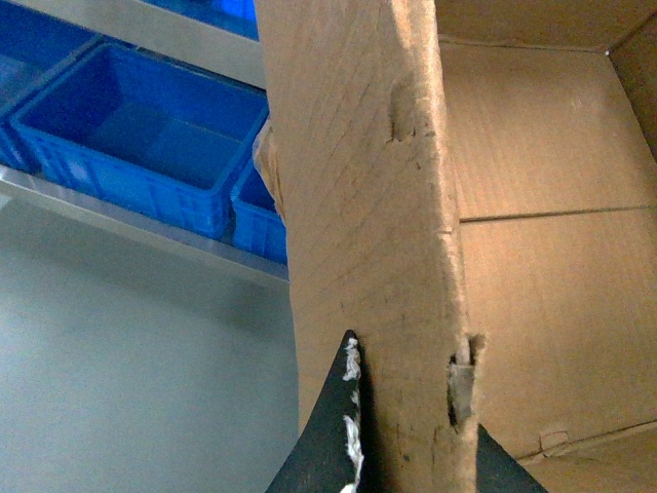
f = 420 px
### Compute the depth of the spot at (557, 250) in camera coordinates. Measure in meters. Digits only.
0.297

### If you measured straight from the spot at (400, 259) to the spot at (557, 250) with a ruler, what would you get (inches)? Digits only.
10.7

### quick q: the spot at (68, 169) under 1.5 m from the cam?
Yes.

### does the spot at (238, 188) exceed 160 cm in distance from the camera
No.

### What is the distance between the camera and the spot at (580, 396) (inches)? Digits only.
10.8

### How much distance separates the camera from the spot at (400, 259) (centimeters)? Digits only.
7.0

